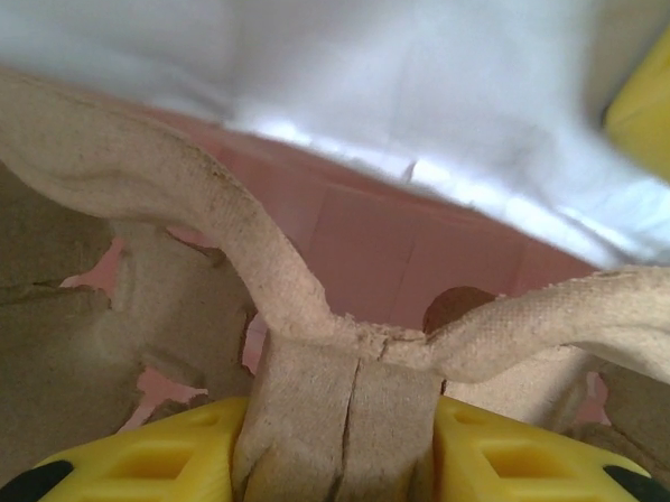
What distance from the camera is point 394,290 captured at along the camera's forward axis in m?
0.29

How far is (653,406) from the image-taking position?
0.338ft

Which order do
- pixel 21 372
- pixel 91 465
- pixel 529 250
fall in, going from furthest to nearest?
pixel 529 250
pixel 21 372
pixel 91 465

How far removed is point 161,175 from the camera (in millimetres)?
72

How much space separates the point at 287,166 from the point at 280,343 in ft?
0.76

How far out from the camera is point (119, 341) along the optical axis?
108 millimetres

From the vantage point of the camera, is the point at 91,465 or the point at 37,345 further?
the point at 37,345

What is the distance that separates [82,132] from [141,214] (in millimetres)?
18

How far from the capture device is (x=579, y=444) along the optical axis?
0.227 feet

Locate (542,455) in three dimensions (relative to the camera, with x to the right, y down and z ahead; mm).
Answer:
(33, 32, 69)

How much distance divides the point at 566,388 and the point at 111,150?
0.11m

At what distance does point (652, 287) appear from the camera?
0.07m

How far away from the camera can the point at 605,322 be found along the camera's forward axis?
2.56 inches

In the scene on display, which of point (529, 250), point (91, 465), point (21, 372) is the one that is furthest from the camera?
point (529, 250)

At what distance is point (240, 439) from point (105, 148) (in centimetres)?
5.2

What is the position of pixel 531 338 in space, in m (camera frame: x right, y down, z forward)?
(0.029, 0.013, 0.065)

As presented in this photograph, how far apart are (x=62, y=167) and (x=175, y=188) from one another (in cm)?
2.2

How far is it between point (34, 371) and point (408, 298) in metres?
0.22

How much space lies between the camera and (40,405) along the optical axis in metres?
0.10

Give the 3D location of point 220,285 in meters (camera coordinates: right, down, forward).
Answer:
(-0.027, 0.008, 0.101)

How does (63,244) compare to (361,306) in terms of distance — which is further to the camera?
(361,306)

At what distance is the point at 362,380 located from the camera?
6.8 centimetres
